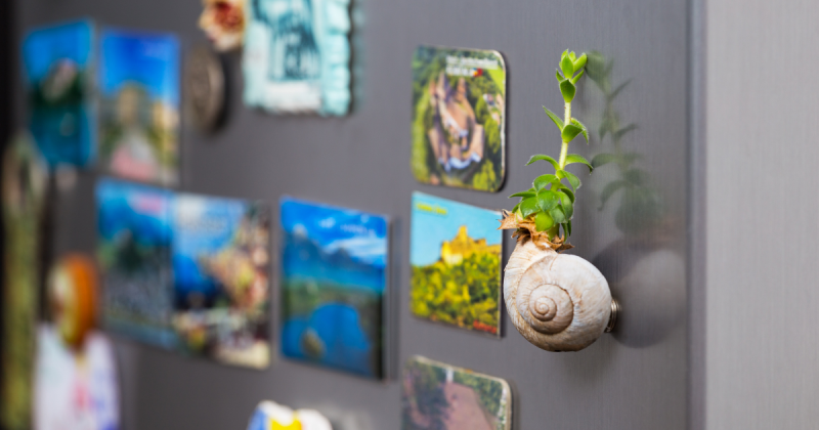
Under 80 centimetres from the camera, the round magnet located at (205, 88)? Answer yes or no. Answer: yes
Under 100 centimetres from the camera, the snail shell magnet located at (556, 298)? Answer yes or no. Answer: yes
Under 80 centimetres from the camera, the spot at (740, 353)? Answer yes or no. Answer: yes
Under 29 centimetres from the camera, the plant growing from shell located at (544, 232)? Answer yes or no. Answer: no
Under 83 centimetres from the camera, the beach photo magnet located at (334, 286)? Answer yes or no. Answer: yes
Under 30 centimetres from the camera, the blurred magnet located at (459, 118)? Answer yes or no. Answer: no
